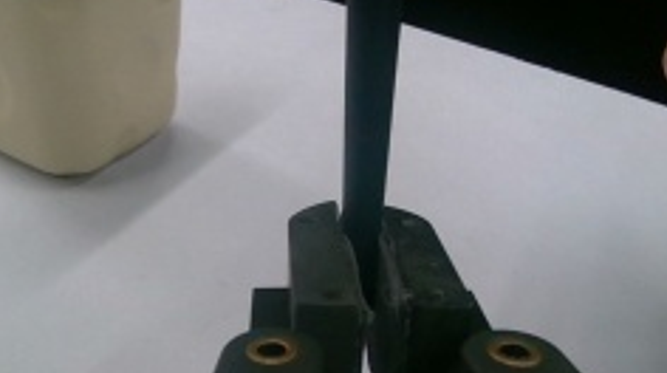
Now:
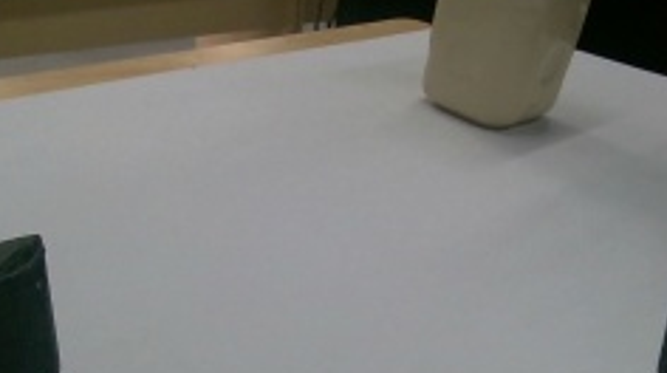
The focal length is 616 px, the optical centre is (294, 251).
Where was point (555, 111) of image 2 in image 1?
[184, 112]
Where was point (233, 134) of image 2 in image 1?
out of view
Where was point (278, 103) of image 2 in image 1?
out of view
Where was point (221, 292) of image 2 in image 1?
out of view
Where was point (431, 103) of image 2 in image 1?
out of view
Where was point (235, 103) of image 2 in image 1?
out of view
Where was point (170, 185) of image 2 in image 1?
out of view
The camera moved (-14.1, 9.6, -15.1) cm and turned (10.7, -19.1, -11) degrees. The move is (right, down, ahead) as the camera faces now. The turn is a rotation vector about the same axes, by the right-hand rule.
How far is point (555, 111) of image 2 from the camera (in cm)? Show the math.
Match in image 1: (184, 112)
Lens distortion: small
Corrected for the turn = (184, 112) rotated by (-10.7, 19.1, 11) degrees = (408, 231)
Shift in x = 408 − 555 = -147 px
Pixels from centre = 408 − 294 = 114 px
Depth = (focal length × move right − pixels from centre × move ahead) / shift = (616 × (-14.1) − 114 × (-15.1)) / (-147) = (-8685.6 − (-1721.4)) / (-147) = -6964.2 / (-147) = 47.4 cm
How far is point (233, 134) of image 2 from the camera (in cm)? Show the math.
Match in image 1: out of view, so can't triangulate
Estimated depth ≈ 38.8 cm
